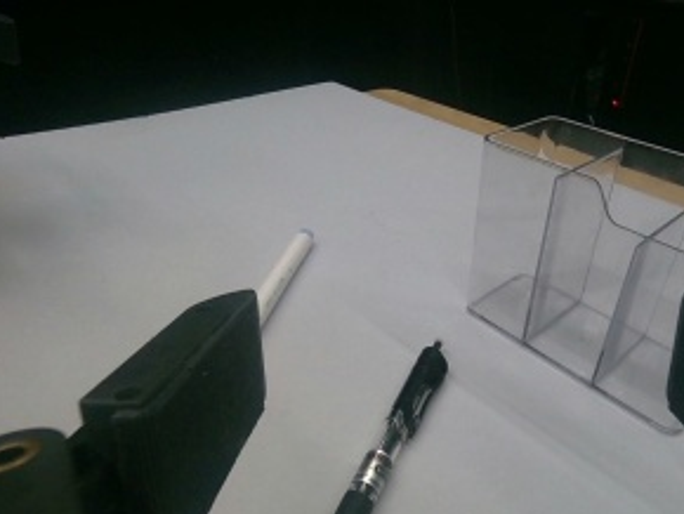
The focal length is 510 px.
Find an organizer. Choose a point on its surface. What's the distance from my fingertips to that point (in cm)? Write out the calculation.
Where the fingertips would meet: at (451, 312), depth ≈ 11.2 cm
Organizer: at (682, 220), depth ≈ 23.2 cm
Ahead = object depth − fingertip depth = 23.2 − 11.2 = 12.0 cm
Right of the fingertips ≈ 11.5 cm
Down from the fingertips ≈ -3.5 cm
Total distance = √(ahead² + right² + down²) = √(12.0² + 11.5² + (-3.5)²) = 17.0 cm
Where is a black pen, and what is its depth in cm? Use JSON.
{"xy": [430, 371], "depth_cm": 24.3}
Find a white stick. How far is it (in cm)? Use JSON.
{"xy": [277, 281], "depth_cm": 29.6}
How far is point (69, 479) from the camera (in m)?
0.05
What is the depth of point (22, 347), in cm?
25.3
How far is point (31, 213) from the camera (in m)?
0.36
